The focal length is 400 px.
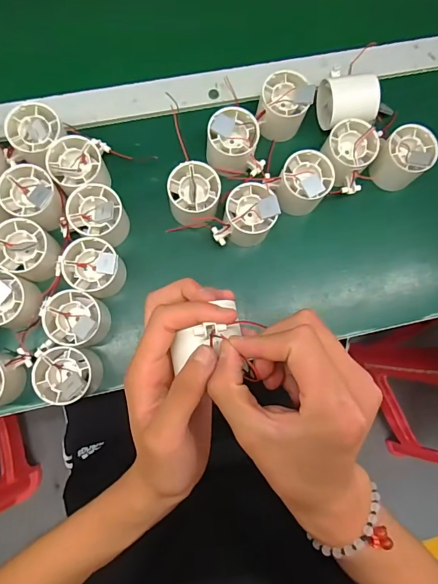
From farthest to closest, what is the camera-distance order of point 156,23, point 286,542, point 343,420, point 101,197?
point 156,23
point 101,197
point 286,542
point 343,420

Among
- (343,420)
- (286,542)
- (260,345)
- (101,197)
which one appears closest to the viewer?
(343,420)

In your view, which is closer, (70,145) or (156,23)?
(70,145)

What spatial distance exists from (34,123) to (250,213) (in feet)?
0.788

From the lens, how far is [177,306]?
0.847ft

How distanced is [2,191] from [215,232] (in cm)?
21.6

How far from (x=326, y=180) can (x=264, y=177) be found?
0.067 meters

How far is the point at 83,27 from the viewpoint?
913 millimetres

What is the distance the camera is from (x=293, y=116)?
43.1 cm

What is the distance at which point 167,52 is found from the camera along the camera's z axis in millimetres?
1000

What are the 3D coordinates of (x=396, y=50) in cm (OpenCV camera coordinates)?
(21.9, -29.7, 49.6)

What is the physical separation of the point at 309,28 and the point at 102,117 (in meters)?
0.701

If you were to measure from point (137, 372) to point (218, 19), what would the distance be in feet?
3.292

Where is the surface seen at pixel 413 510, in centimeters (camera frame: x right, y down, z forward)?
(65.4, 73.6, 131.8)

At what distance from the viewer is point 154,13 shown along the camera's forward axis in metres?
0.956

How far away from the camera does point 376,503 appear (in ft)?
0.906

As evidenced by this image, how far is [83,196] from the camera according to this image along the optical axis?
0.403 meters

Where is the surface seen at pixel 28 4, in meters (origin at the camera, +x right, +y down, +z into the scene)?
(-0.394, -0.593, 0.837)

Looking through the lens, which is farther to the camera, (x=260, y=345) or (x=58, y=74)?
(x=58, y=74)

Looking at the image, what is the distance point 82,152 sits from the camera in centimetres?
41.1

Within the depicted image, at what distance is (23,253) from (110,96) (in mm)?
210

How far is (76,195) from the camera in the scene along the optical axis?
401mm
